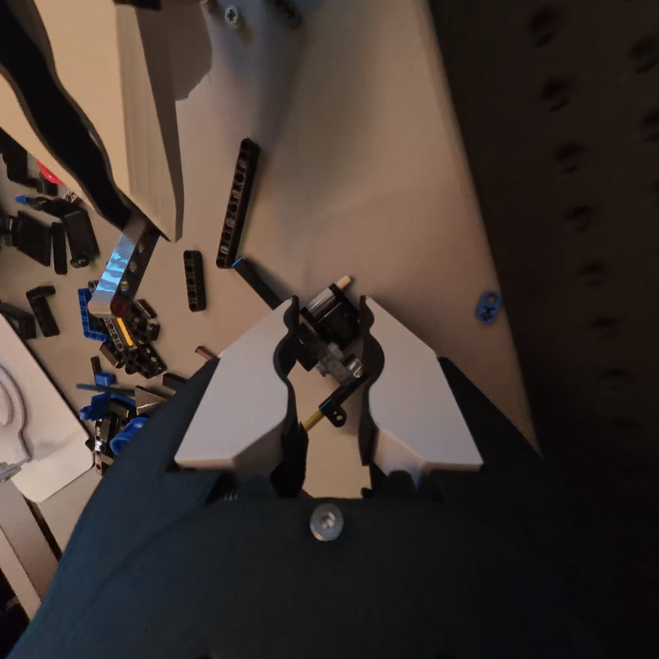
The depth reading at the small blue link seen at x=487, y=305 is 0.130 meters.
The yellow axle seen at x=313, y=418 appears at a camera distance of 0.157 meters.
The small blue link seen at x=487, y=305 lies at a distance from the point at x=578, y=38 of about 0.094 meters.
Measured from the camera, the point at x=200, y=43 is 0.096 meters away.
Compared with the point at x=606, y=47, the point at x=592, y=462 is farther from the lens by 0.032 meters.
